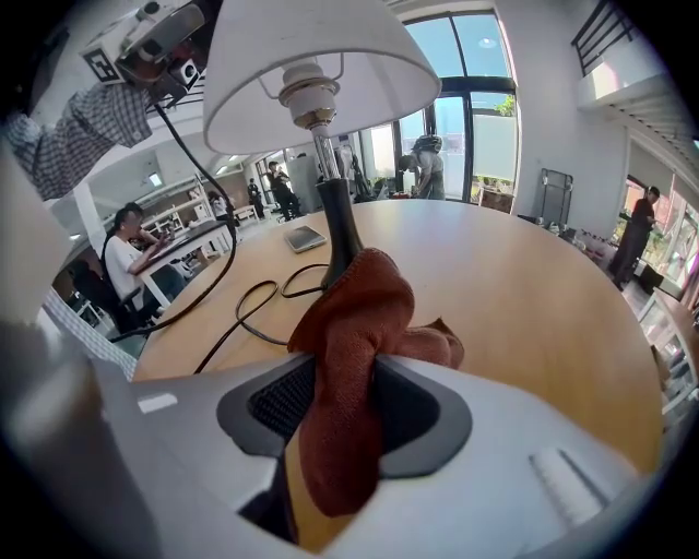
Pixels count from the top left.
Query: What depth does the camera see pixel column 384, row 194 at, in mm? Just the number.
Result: 3452
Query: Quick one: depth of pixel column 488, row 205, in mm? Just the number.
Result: 2186
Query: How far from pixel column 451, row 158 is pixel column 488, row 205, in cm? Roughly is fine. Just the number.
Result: 115
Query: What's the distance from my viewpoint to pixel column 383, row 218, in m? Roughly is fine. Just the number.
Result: 0.44
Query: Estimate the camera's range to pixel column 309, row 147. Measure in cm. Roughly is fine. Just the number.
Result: 390
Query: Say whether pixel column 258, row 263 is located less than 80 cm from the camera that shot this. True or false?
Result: true
